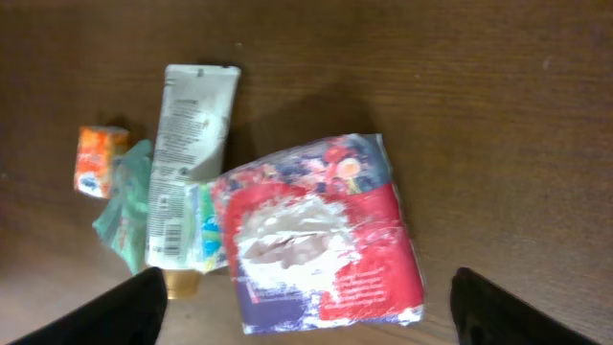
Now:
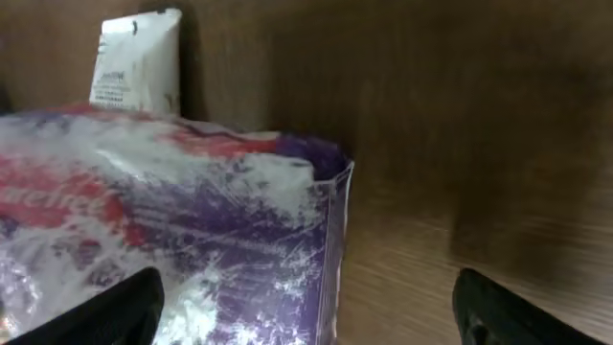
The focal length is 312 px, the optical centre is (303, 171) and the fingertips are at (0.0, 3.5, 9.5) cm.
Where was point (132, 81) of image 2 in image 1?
[204, 107]
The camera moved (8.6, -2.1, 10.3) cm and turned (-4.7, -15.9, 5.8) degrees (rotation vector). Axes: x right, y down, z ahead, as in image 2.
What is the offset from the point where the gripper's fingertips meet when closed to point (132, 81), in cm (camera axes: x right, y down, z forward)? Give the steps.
In image 1: (204, 107)
Lens distortion: small
Without the rotation = (204, 107) rotated by (4.7, 15.9, -5.8) degrees = (286, 89)
Parallax in x = 286 - 132 = 154 px
Pixels from centre = 286 - 303 = -17 px
Depth = (focal length * move right - pixels from centre * move ahead) / parallax = (312 * 8.6 - (-17) * 10.3) / 154 = (2683.2 - (-175.1)) / 154 = 2858.3 / 154 = 18.6 cm
Right of the camera = (x - centre x) * depth / focal length = (132 - 303) * 18.6 / 312 = -10.2 cm
Down from the camera = (y - centre y) * depth / focal length = (81 - 171) * 18.6 / 312 = -5.4 cm
From the fingertips = (right, down, depth) - fingertips = (-10.2, -5.4, 18.6) - (0.0, 3.5, 9.5) = (-10.2, -8.9, 9.1) cm
If I closed now, would that point be between the fingertips? no
